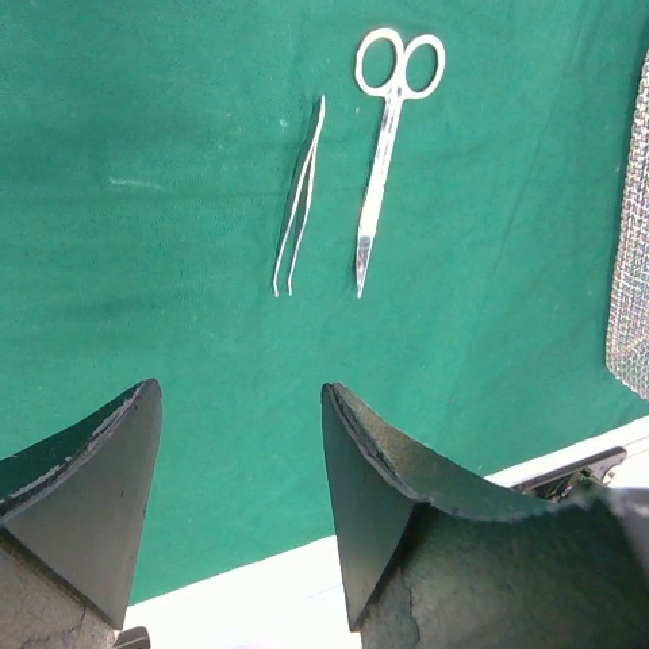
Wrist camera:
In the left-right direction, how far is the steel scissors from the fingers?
right by 6.7 centimeters
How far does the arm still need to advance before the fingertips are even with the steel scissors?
~17.3 centimeters
